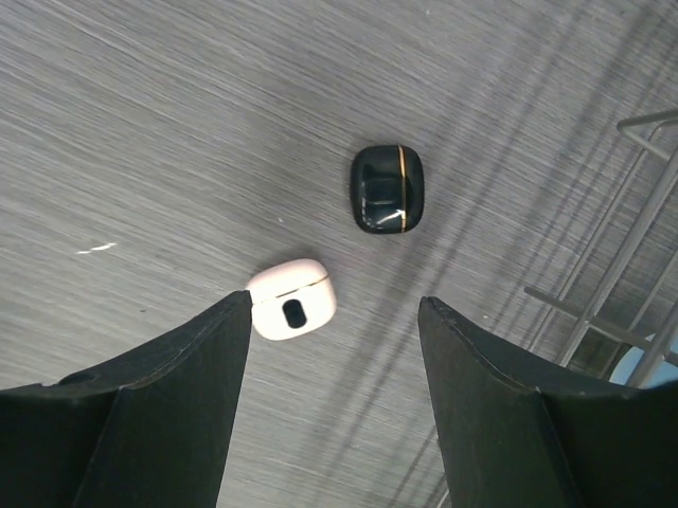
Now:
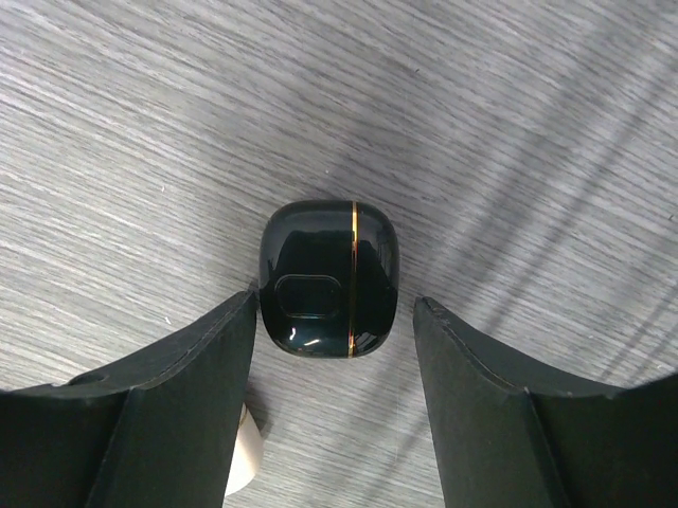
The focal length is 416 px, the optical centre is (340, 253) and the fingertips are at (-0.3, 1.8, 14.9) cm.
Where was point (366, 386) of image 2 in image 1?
[395, 264]
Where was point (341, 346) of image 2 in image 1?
[397, 223]
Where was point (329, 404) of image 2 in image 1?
[374, 277]
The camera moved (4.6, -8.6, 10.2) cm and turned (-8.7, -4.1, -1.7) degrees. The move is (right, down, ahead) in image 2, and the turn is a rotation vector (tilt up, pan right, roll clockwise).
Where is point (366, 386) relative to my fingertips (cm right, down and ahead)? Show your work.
In image 1: (395, 264)
Lens distortion: small
Corrected for the turn = (395, 264) rotated by (8.7, 4.1, 1.7) degrees = (427, 202)
Disparity in y = 202 - 386 = -184 px
Pixels from centre = 202 - 253 = -51 px
Depth = (focal length * move down - pixels from centre * move ahead) / disparity = (416 * (-8.6) - (-51) * 10.2) / (-184) = (-3577.6 - (-520.2)) / (-184) = -3057.4 / (-184) = 16.6 cm
Right of the camera = (x - centre x) * depth / focal length = (366 - 340) * 16.6 / 416 = 1.0 cm
Down from the camera = (y - centre y) * depth / focal length = (386 - 253) * 16.6 / 416 = 5.3 cm
Offset = (right, down, depth) - fingertips = (1.0, 5.3, 16.6) - (-0.3, 1.8, 14.9) = (1.3, 3.5, 1.7) cm
Between the fingers? no
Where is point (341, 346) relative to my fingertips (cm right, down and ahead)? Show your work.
In image 1: (397, 223)
Lens distortion: small
Corrected for the turn = (397, 223) rotated by (8.7, 4.1, 1.7) degrees = (431, 160)
Disparity in y = 160 - 346 = -186 px
Pixels from centre = 160 - 253 = -93 px
Depth = (focal length * move down - pixels from centre * move ahead) / disparity = (416 * (-8.6) - (-93) * 10.2) / (-186) = (-3577.6 - (-948.6)) / (-186) = -2629 / (-186) = 14.1 cm
Right of the camera = (x - centre x) * depth / focal length = (341 - 340) * 14.1 / 416 = 0.0 cm
Down from the camera = (y - centre y) * depth / focal length = (346 - 253) * 14.1 / 416 = 3.2 cm
Offset = (right, down, depth) - fingertips = (0.0, 3.2, 14.1) - (-0.3, 1.8, 14.9) = (0.3, 1.4, -0.8) cm
Between the fingers? yes
